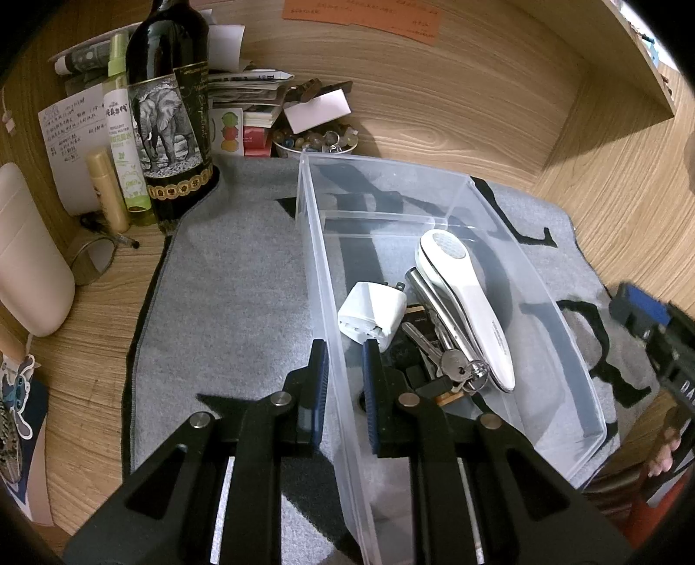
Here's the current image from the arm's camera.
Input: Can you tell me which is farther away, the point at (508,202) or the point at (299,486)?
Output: The point at (508,202).
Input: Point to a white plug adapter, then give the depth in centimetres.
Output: (372,315), 16 centimeters
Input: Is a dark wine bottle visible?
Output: Yes.
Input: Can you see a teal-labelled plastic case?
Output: No.
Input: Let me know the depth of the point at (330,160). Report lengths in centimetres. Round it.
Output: Approximately 20 centimeters.
